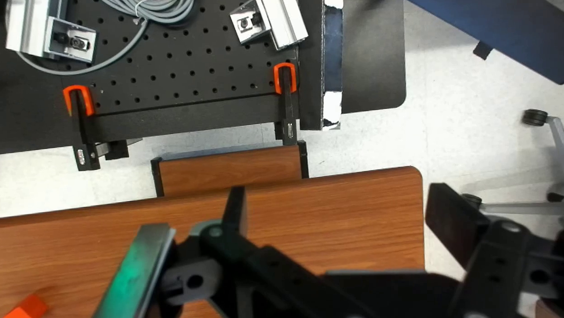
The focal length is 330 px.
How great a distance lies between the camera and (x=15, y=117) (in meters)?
0.41

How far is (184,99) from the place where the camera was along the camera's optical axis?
1.352 feet

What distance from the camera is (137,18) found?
0.39 metres

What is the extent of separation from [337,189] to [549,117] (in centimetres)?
117.1

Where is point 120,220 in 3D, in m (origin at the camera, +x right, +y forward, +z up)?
(-0.203, 0.419, -0.078)

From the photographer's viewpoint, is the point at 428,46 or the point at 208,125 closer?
the point at 208,125

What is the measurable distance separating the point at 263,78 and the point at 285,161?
45.0cm

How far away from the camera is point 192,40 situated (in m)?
0.40

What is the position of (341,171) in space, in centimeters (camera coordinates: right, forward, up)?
(21.5, 119.8, -4.3)

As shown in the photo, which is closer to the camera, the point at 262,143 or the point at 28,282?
the point at 28,282

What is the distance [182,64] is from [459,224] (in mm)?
362

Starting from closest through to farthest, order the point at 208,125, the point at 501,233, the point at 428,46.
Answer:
the point at 501,233
the point at 208,125
the point at 428,46

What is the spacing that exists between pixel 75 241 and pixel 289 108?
31.8 cm

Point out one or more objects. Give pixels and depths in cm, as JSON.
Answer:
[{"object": "orange block", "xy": [26, 309], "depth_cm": 40.4}, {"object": "wooden table", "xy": [327, 222], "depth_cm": 44.1}, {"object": "black perforated bench", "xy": [187, 77], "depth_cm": 40.8}]

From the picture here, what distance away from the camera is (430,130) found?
1.20 meters

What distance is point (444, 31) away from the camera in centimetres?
114.2

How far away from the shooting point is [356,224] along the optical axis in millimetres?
445

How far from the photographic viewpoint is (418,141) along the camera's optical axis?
3.940 feet
